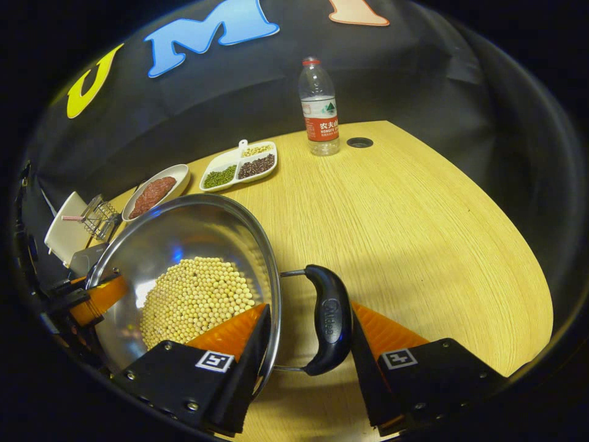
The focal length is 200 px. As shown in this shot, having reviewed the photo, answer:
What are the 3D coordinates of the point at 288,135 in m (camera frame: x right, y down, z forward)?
(-0.017, -0.246, 0.462)

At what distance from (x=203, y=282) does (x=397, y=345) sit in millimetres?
202

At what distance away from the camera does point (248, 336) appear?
9.1 cm

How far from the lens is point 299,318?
0.159m

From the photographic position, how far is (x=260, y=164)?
354mm

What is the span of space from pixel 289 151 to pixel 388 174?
0.213 meters

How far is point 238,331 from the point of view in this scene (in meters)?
0.095

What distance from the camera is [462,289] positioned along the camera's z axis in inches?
5.00

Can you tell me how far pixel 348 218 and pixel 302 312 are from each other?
0.434 feet

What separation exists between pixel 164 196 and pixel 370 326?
1.546ft

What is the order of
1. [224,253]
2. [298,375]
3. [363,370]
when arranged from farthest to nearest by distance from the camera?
[224,253], [298,375], [363,370]

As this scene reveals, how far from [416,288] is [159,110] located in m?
0.653

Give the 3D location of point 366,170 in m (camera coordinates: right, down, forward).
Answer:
(0.114, -0.092, 0.290)

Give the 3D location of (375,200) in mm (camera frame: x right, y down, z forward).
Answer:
(105, -31, 239)

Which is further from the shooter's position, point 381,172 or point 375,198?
point 381,172

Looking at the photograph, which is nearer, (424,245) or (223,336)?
(223,336)

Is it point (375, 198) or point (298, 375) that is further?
point (375, 198)

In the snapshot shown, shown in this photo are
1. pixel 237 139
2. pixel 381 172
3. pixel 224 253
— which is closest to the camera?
pixel 224 253

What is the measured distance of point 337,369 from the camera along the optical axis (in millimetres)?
111

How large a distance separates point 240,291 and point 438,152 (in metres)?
0.671

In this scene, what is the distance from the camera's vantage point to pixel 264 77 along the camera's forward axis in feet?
1.107

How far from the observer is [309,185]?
0.961 feet

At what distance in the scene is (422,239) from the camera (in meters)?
0.181
